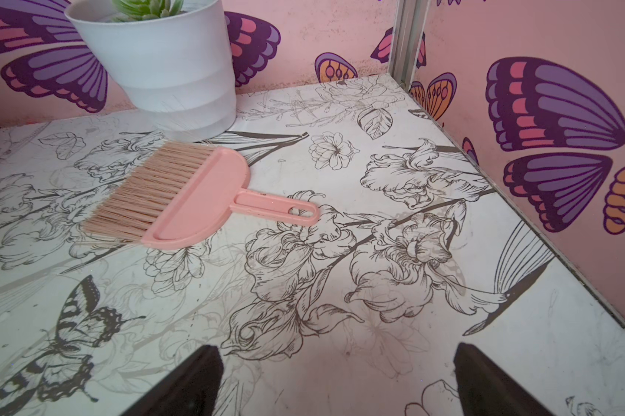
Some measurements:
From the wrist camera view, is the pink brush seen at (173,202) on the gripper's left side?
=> yes
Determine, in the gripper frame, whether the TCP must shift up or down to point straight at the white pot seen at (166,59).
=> up
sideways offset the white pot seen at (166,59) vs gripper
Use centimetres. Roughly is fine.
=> 15 cm left
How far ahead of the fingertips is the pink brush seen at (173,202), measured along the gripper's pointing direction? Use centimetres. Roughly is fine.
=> 14 cm
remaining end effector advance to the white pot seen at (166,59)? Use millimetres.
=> 188 mm
